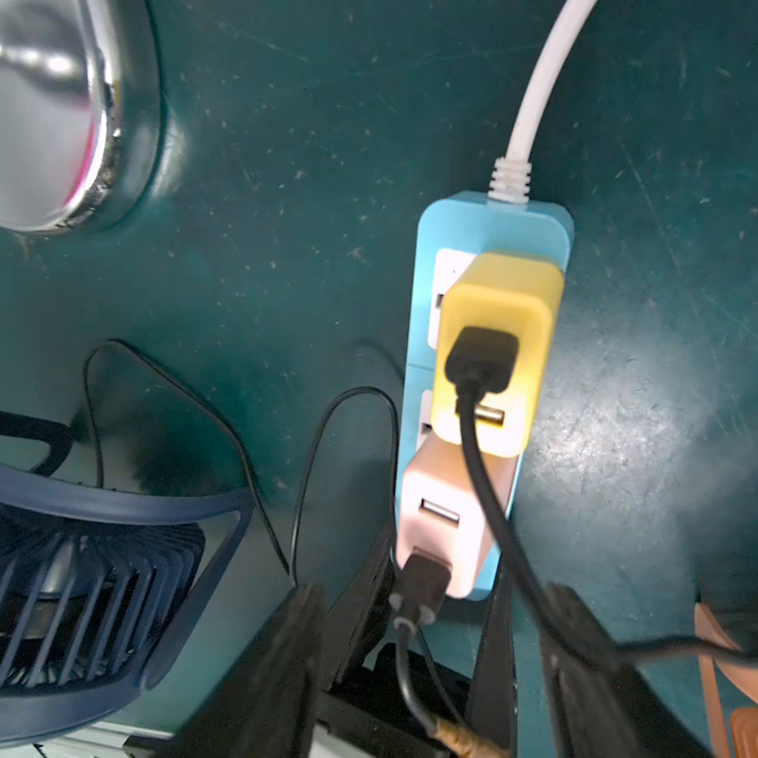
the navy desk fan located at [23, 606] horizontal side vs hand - Left
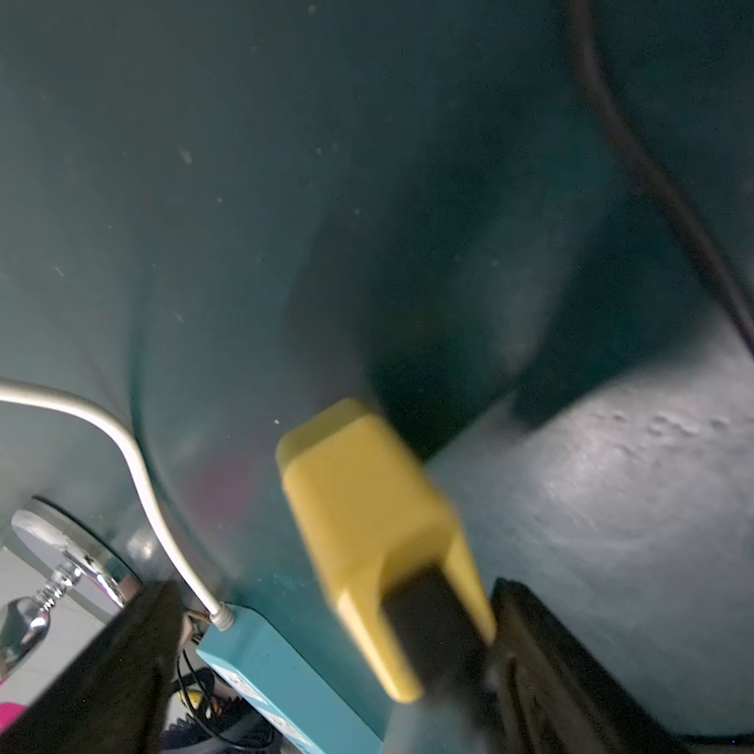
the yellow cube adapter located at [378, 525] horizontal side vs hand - Right
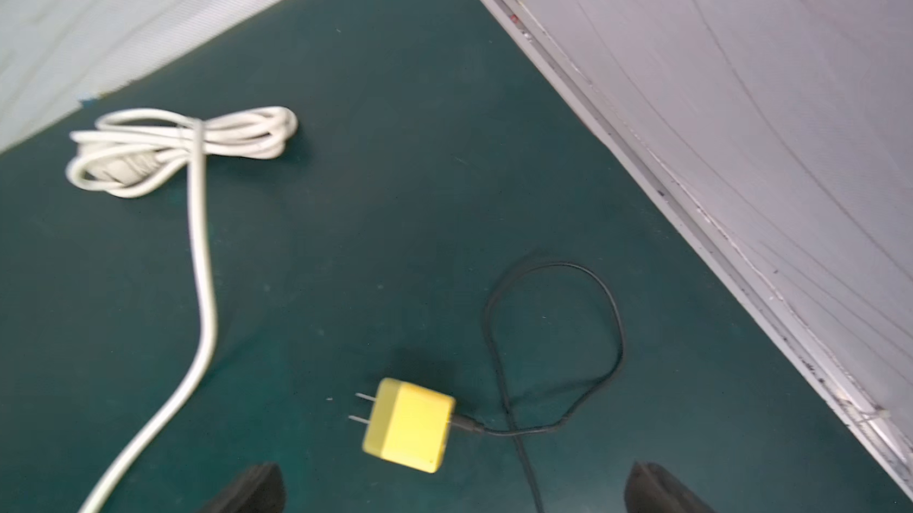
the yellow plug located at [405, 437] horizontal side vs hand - Left
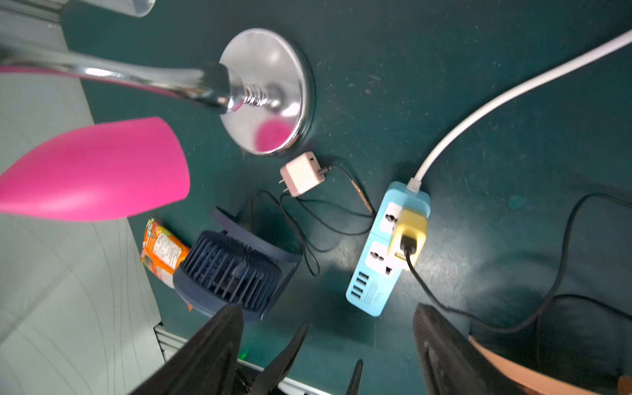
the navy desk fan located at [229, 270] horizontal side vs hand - Left
